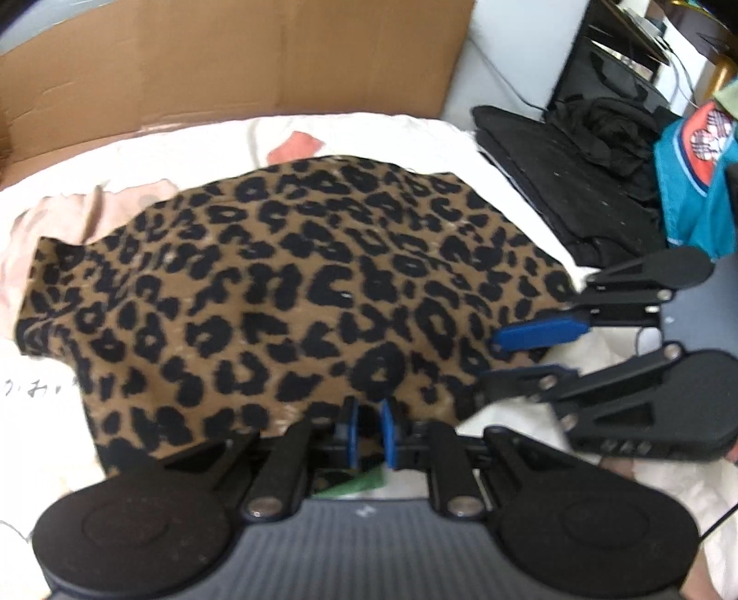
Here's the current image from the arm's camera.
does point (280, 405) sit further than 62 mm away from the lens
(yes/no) Yes.
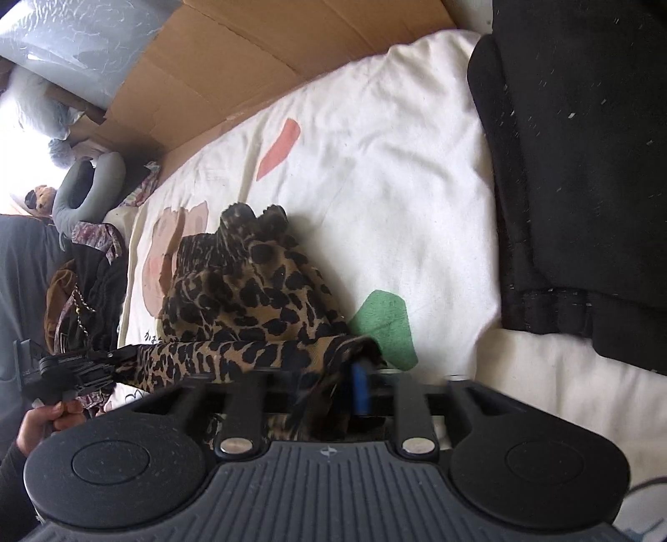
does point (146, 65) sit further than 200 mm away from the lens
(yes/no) Yes.
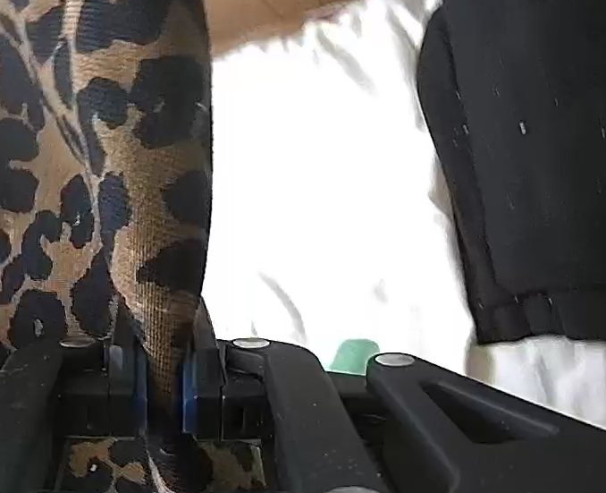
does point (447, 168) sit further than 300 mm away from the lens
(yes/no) Yes.
